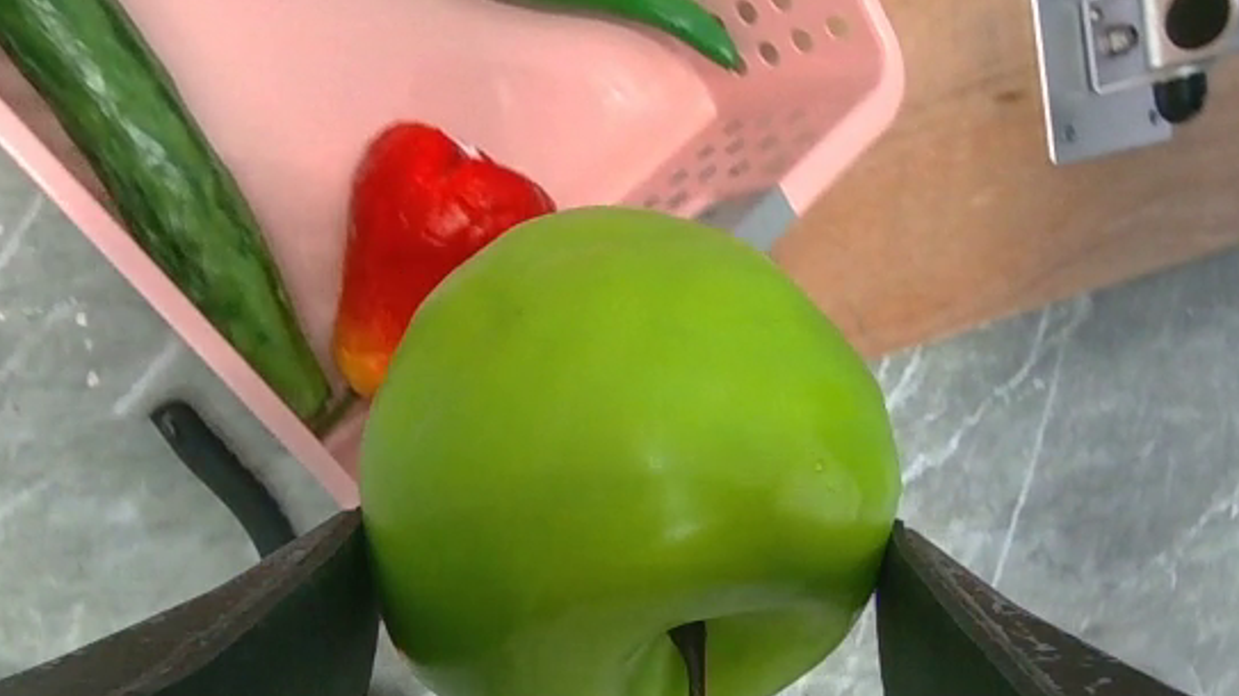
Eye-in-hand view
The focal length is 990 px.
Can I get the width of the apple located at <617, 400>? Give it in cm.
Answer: ~7.2 centimeters
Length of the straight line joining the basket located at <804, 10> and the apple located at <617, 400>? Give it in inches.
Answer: ~9.0 inches
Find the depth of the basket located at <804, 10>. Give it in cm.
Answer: ~30.1 centimeters
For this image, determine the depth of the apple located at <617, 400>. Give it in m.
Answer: ~0.115 meters
